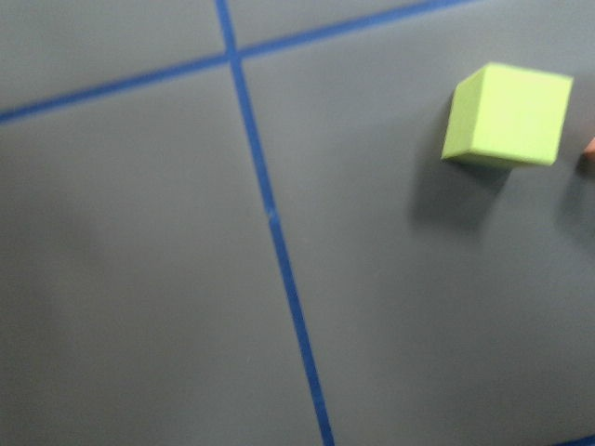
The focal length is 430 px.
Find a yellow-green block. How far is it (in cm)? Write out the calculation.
Position in the image: (509, 109)
Edges: (452, 106), (562, 128)
Span in pixels = sqrt((562 - 452)**2 + (128 - 106)**2) = 112 px
Actual span ~ 8.1 cm
Distance = focal length * actual span / span in pixels = 430 * 8.1 / 112 = 31.1 cm
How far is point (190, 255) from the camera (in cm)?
36.9
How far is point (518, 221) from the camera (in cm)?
36.8
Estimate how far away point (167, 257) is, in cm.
36.9
